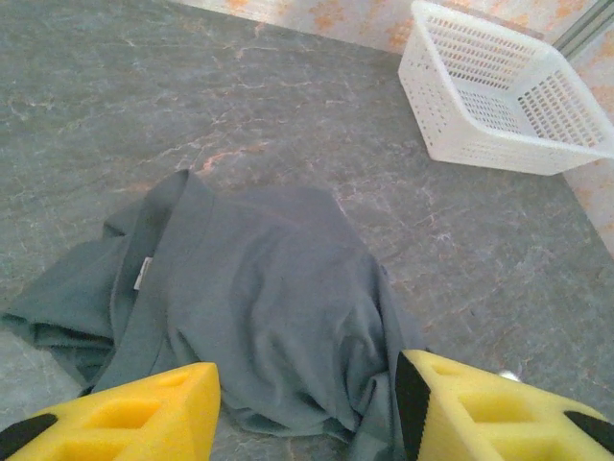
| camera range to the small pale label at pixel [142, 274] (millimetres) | 268 |
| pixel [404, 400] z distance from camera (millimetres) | 87 |
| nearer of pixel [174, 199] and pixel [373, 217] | pixel [174, 199] |
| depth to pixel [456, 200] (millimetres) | 538 |
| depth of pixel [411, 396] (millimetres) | 82 |
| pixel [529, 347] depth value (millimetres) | 457 |
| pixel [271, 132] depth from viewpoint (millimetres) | 468 |
